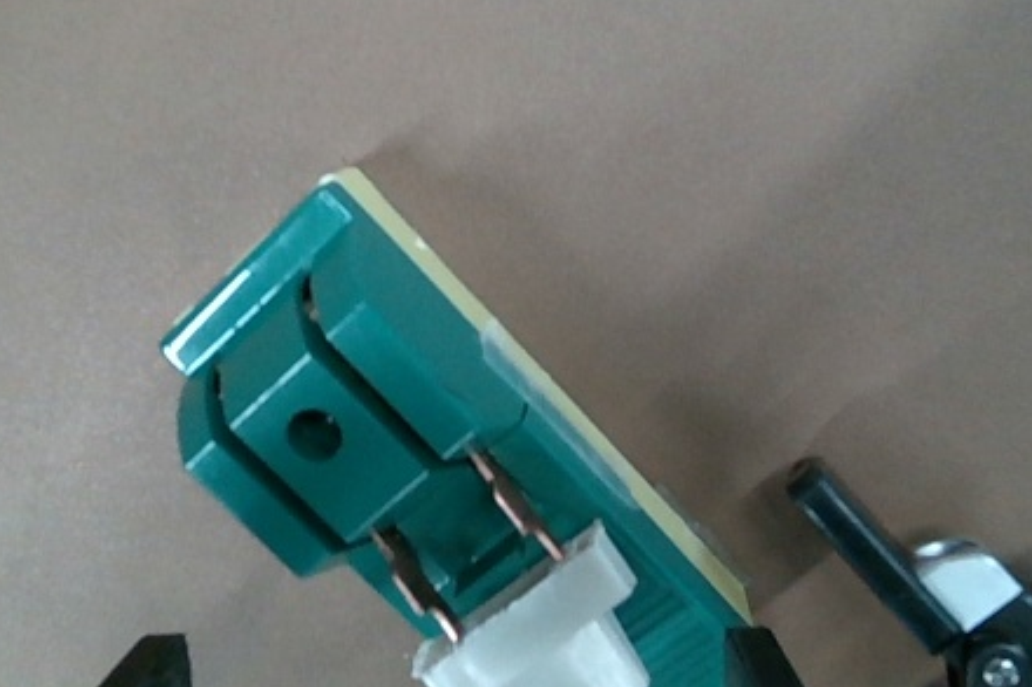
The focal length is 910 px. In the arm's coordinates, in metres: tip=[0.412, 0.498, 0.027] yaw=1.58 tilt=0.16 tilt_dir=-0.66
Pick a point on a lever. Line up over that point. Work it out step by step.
Lever: pixel (538, 667)
Spot straight below the gripper: (459, 645)
Gap right in the picture ≈ 0.016 m
Gap up in the picture ≈ 0.008 m, after correcting for the viewing angle (in raw pixels, the point is below the landing spot)
Picture right, in the arm's axes = (cos(yaw), sin(yaw)) = (cos(1.58), sin(1.58)) = (-0.009, 1.000)
Picture up, in the arm's axes = (-sin(yaw), cos(yaw)) = (-1.000, -0.009)
Move = gap right × picture right + gap up × picture up = 0.016 × (-0.009, 1.000) + 0.008 × (-1.000, -0.009) = (-0.008, 0.016) m
Target = tip + move = (0.412, 0.498) + (-0.008, 0.016) = (0.404, 0.514) m
Distance to move = √((-0.008)² + 0.016²) = 0.018 m
Lined up to begin with (within 0.02 m)? 0.018 < 0.02, so yes
